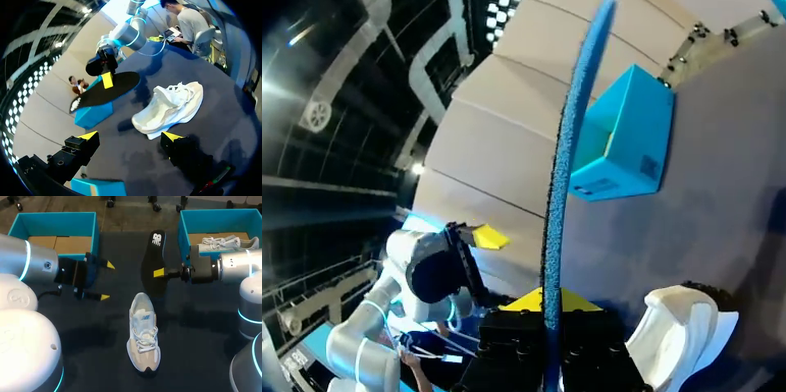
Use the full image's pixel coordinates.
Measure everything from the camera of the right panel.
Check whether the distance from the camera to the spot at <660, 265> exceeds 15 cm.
yes
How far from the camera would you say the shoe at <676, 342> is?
16.1 cm
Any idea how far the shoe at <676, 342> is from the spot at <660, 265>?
15.4 cm
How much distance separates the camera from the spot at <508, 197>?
195.5 cm
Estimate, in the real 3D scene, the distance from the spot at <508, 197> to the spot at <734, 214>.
182.2 cm
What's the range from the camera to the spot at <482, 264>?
208.7 cm
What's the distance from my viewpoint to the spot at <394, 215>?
487.7 cm
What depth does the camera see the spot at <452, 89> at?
488.3 cm
